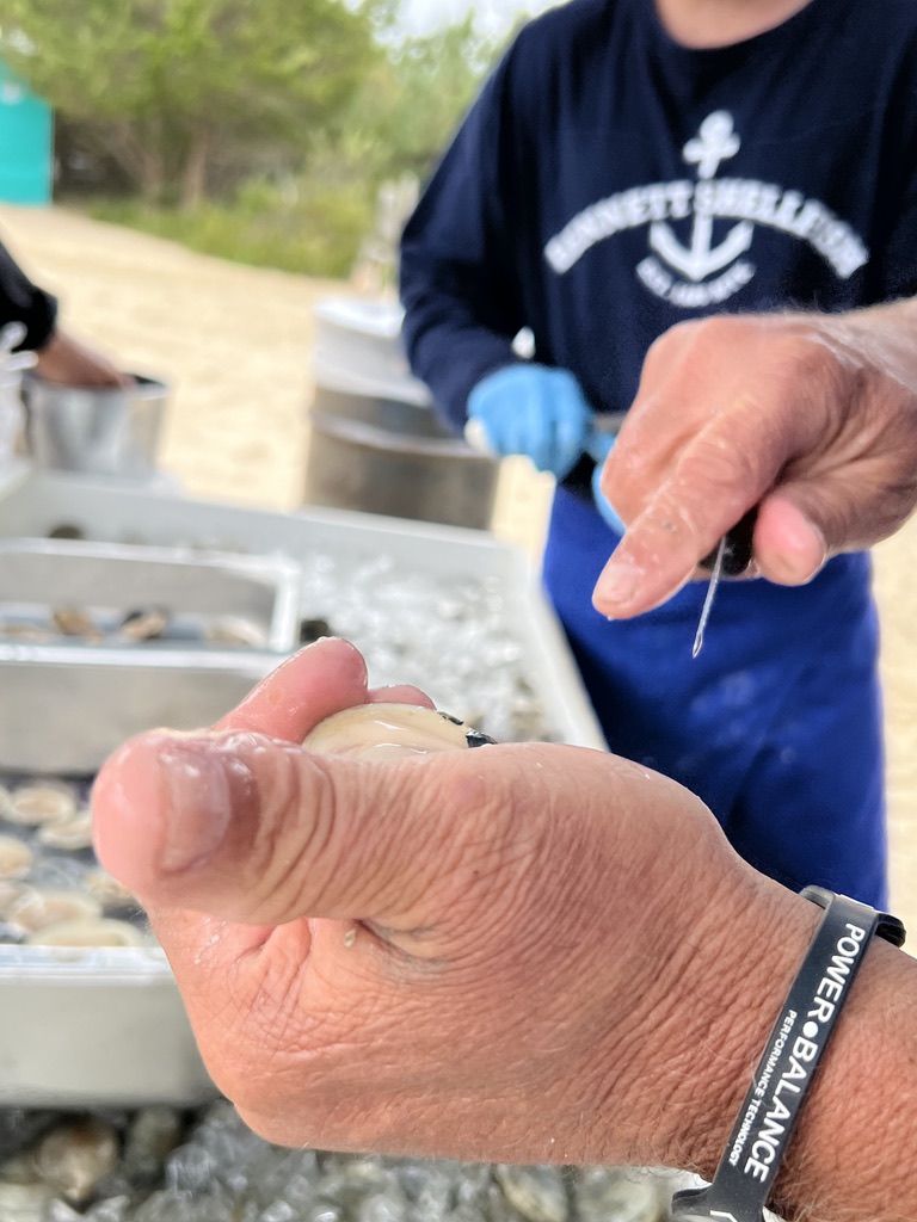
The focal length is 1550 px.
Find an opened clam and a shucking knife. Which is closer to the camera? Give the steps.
Opened clam: pixel (392, 730), depth ≈ 36.0 cm
Shucking knife: pixel (726, 566), depth ≈ 42.1 cm
Comparison: 36.0 < 42.1
Closer: opened clam
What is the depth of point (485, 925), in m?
0.34
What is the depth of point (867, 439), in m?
0.44
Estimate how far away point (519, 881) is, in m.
0.34
